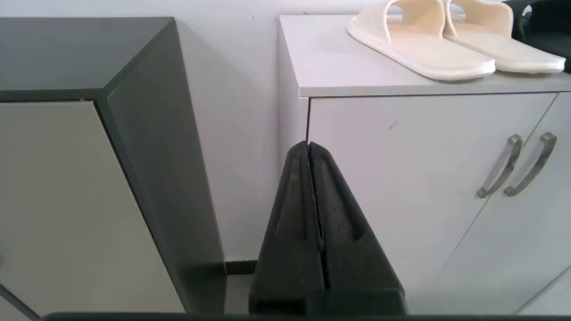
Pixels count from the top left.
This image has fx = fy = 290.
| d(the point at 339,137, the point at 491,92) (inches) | 6.3 |
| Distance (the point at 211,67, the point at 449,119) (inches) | 16.6 |
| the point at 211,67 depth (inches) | 21.8 |
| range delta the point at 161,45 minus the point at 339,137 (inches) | 4.6 |
